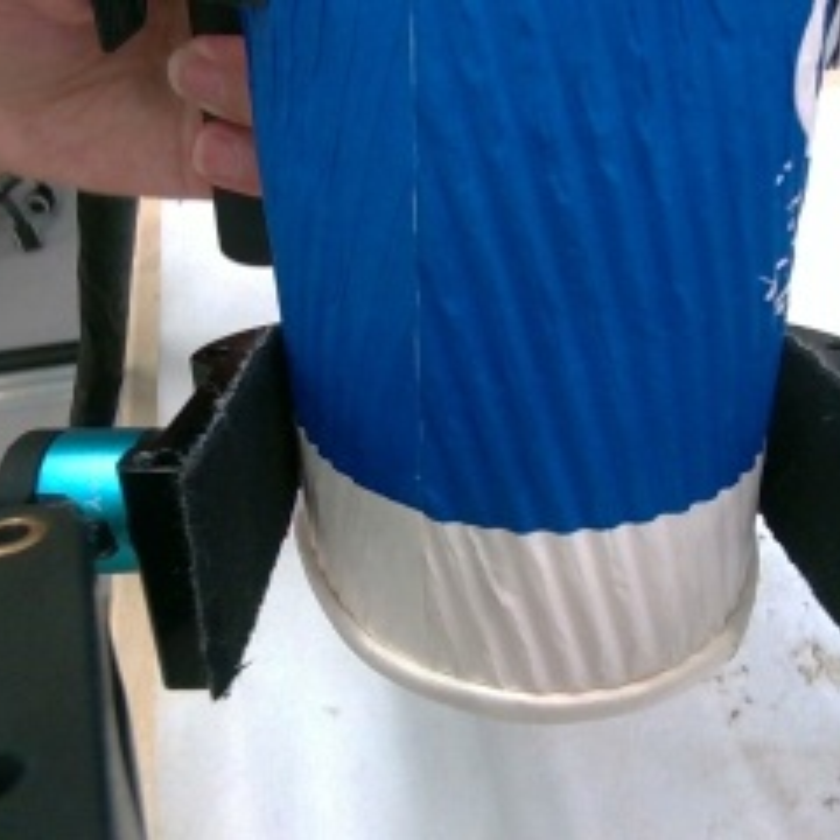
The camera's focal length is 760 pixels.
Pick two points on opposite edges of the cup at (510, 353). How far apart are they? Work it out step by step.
Real size ≈ 5.7 cm
Edges: (292, 353), (778, 353)
Size in the image = 778 - 292 = 486 px
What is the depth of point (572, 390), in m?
0.08
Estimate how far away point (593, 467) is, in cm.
8.1
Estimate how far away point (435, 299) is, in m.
0.07
